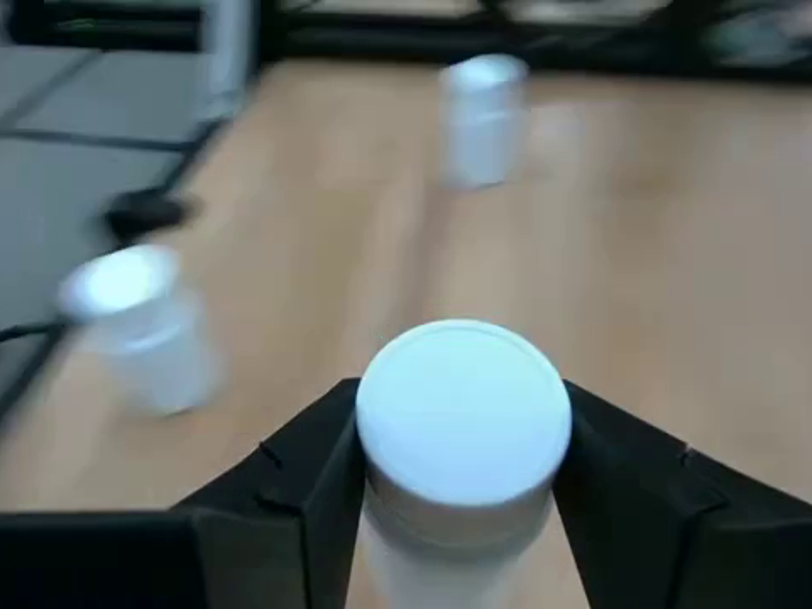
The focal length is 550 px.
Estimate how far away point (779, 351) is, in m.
0.27
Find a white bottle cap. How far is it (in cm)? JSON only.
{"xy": [460, 413], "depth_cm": 8.7}
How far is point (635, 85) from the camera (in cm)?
45.5
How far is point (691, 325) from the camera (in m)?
0.28
